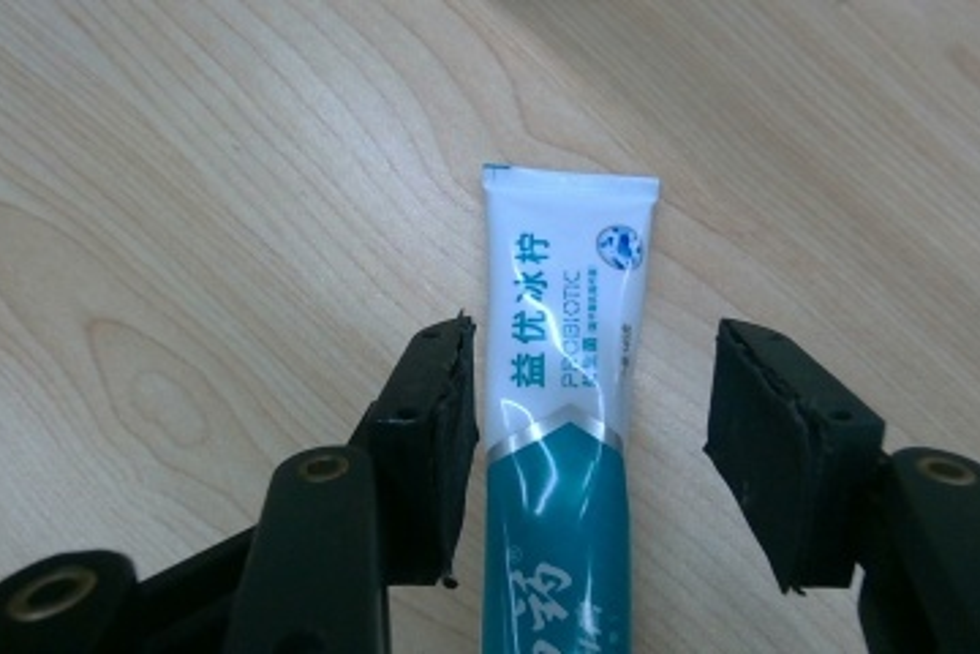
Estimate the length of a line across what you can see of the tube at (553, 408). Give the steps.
True span ≈ 3.2 cm
Opposite edges: (485, 408), (624, 408)
Span in pixels = 624 − 485 = 139 px
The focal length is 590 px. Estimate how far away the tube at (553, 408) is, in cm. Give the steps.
Distance = focal length × true span ÷ span in pixels = 590 × 3.2 ÷ 139 = 13.6 cm
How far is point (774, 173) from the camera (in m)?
0.17
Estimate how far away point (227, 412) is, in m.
0.15
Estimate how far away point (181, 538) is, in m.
0.14
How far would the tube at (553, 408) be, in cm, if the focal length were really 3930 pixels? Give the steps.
Distance = focal length × true span ÷ span in pixels = 3930 × 3.2 ÷ 139 = 90.5 cm
